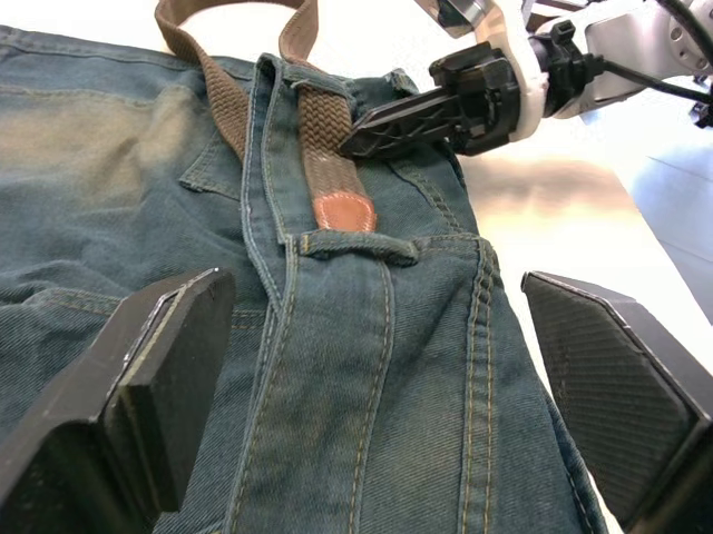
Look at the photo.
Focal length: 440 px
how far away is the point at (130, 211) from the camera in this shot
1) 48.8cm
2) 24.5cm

2

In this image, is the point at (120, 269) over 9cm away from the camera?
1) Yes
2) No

1

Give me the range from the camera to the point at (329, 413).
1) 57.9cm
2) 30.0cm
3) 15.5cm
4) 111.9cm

3

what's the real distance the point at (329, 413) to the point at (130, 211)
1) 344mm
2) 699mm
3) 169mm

3

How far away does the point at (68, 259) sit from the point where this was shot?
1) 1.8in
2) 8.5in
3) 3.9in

2

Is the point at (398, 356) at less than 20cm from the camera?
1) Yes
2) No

1

